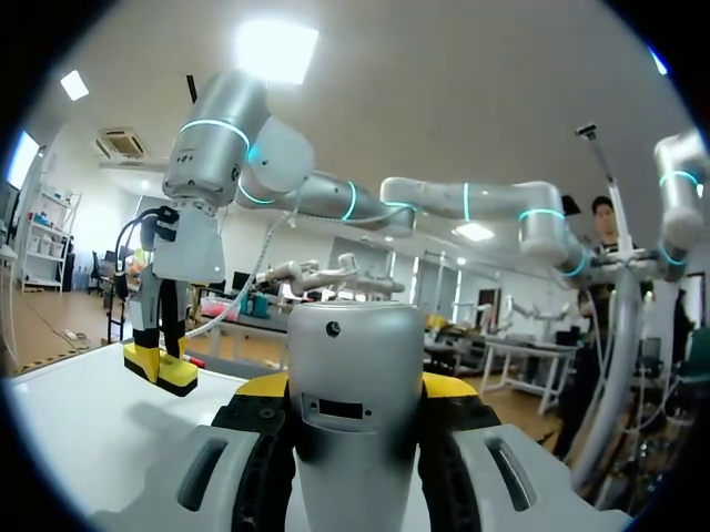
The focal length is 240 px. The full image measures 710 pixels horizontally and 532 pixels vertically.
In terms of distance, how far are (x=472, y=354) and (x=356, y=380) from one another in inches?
188.12

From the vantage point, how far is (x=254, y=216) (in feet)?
14.18

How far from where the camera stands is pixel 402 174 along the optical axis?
108.76 inches

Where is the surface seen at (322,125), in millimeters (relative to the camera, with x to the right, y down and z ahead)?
(-393, -1527, 2049)

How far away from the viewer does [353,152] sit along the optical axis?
2.46m

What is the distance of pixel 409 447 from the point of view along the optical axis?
0.239ft

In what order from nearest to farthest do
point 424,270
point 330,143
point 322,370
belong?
point 322,370 < point 330,143 < point 424,270

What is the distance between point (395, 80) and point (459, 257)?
388.8 cm

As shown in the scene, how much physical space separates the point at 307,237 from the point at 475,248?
3.39 metres

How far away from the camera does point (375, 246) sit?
4880 mm

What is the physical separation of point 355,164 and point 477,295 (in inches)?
152.53

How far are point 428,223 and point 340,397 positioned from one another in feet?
13.84

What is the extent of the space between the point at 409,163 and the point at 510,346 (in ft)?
8.77

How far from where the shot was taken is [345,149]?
241.5 centimetres

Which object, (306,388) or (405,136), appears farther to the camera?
(405,136)

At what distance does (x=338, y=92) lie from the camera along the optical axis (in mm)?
1584

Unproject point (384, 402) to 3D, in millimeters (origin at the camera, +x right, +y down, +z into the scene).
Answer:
(8, 42, 69)

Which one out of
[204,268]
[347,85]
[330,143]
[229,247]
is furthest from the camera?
[229,247]

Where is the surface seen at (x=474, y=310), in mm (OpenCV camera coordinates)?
(2481, 804, 4669)

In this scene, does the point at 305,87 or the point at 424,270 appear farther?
the point at 424,270

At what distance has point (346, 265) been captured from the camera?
1.46 metres

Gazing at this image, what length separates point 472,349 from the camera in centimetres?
408.1

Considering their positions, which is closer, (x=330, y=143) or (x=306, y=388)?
(x=306, y=388)
